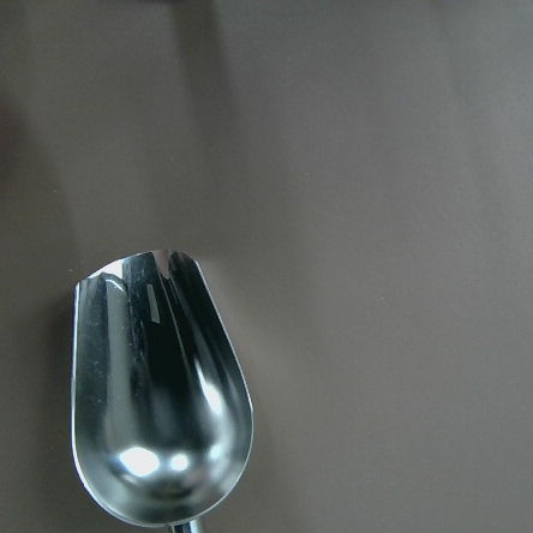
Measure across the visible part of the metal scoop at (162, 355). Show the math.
Physical span ≈ 14.9 cm
Edges: (162, 251), (162, 526)
Span in pixels = 526 - 251 = 275 px
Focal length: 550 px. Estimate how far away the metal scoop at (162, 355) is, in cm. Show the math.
Distance = focal length · physical span / span in pixels = 550 · 14.9 / 275 = 29.8 cm
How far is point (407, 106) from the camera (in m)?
0.328
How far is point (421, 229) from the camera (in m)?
0.330
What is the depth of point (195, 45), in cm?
32.6
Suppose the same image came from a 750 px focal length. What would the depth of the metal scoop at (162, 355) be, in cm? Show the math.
Distance = focal length · physical span / span in pixels = 750 · 14.9 / 275 = 40.6 cm
